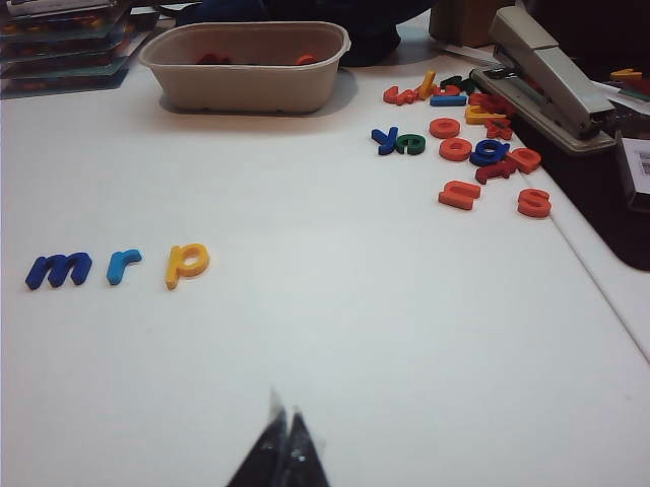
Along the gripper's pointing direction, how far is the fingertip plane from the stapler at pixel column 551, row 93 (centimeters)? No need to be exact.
about 31 cm
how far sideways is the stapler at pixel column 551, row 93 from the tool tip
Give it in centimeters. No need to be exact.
17 cm to the right
